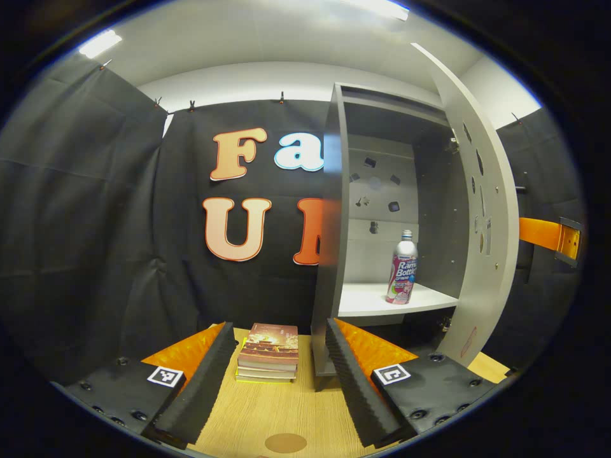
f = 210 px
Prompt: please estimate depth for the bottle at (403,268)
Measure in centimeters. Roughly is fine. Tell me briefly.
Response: The distance from the camera to the bottle at (403,268) is 44 centimeters.

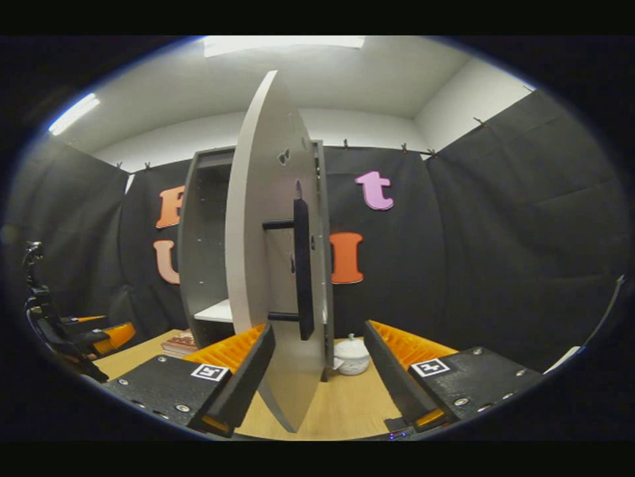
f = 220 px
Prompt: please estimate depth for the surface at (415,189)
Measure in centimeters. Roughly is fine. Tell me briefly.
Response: The distance from the camera to the surface at (415,189) is 117 centimeters.

